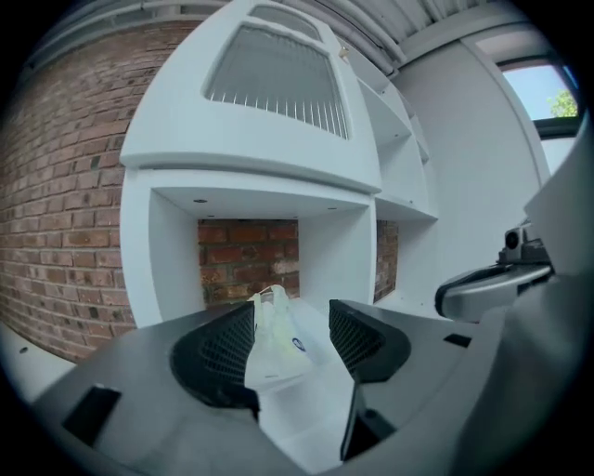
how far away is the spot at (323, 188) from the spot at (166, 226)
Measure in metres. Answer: 0.174 metres
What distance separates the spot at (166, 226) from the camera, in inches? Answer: 4.5 inches
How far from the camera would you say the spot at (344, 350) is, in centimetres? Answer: 7.0 centimetres
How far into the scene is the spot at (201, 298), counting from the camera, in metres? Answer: 0.264 metres
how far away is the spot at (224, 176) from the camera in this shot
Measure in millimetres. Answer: 105 millimetres
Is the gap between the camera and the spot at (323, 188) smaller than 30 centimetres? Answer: yes
